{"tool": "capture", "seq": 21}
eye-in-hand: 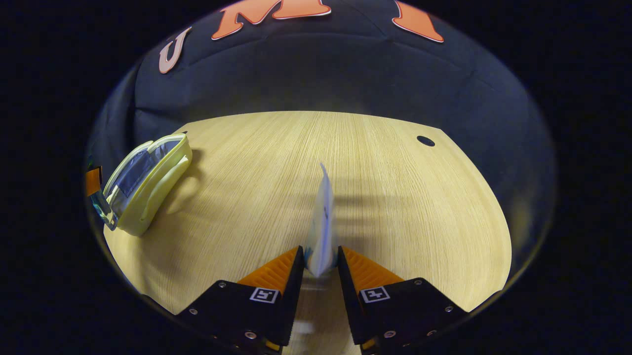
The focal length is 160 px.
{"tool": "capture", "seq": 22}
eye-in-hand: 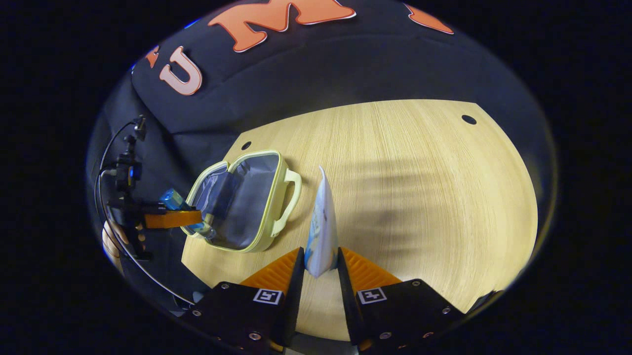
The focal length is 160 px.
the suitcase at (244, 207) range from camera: 0.402 m
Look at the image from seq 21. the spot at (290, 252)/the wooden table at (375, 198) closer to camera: the spot at (290, 252)
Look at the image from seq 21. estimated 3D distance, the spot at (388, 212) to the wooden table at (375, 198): 0.031 m
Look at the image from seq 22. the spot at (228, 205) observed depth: 0.408 m
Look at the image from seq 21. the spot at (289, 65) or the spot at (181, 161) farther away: the spot at (289, 65)
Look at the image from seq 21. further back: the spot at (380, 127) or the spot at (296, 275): the spot at (380, 127)
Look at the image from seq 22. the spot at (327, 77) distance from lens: 0.394 m
